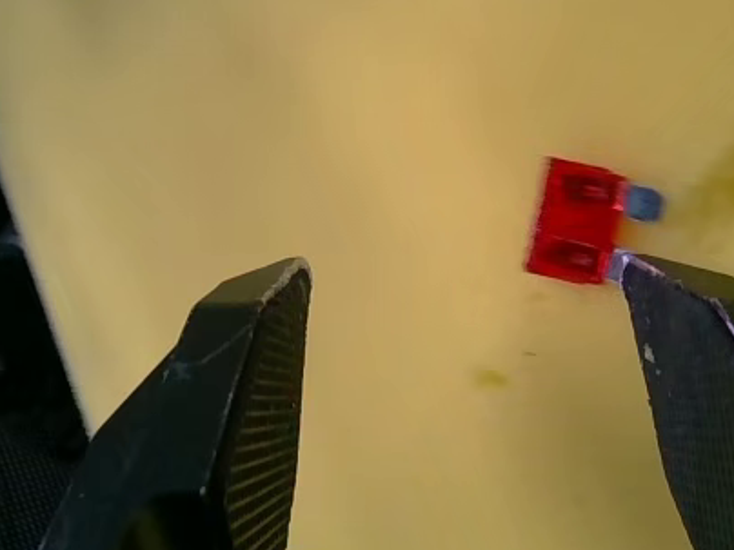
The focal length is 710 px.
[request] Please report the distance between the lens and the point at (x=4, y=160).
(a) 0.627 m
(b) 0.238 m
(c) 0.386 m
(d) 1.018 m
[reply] (b) 0.238 m
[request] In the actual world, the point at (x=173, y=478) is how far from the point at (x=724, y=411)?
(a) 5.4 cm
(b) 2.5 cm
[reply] (a) 5.4 cm
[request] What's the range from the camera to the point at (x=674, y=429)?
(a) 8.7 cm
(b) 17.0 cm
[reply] (a) 8.7 cm
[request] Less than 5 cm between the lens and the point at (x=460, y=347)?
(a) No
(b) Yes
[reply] (a) No
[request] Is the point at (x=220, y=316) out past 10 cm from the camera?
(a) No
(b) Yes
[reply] (a) No
